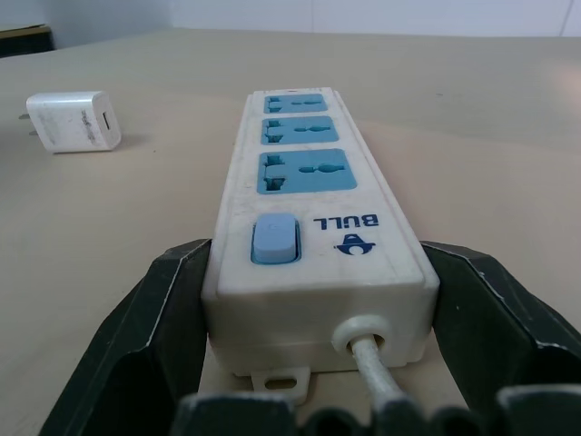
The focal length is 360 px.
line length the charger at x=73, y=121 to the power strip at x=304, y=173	18.0cm
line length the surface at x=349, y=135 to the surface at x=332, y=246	7.8cm
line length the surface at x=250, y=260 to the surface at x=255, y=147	7.0cm
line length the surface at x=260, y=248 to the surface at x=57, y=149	21.9cm
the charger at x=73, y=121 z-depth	22.5cm
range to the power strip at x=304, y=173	12.4cm
